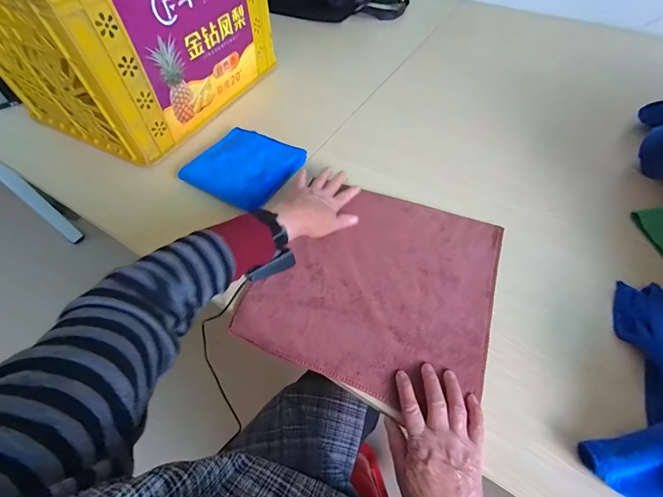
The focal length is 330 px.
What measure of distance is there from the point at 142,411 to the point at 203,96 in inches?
25.77

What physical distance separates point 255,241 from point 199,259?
0.076 metres

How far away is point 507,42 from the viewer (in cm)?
101.8

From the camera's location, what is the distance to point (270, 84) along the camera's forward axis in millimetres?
878

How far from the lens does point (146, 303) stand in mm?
288

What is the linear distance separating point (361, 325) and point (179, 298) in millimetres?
229

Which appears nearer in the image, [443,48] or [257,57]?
[257,57]

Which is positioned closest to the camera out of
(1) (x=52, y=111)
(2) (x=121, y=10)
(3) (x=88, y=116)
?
(2) (x=121, y=10)

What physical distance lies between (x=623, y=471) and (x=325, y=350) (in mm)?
330

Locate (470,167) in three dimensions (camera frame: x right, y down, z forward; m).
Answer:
(0.310, -0.180, 0.744)

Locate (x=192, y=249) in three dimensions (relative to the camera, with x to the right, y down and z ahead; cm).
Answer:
(-14.4, 0.2, 34.4)

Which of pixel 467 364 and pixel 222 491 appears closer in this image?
pixel 222 491

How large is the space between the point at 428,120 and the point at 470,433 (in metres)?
0.675

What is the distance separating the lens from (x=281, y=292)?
47.4cm

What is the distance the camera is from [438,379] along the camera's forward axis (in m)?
0.390

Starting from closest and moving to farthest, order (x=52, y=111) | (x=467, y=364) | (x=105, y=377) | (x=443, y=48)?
(x=105, y=377)
(x=467, y=364)
(x=52, y=111)
(x=443, y=48)

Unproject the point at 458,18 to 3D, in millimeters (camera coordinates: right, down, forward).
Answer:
(409, -739, 1068)

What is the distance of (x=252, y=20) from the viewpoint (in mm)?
759

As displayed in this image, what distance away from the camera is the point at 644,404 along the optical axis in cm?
37.9

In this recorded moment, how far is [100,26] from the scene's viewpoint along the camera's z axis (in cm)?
49.2

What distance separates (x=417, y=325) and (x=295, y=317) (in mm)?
164

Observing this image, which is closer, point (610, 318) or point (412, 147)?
point (610, 318)

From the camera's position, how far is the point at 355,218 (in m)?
0.541
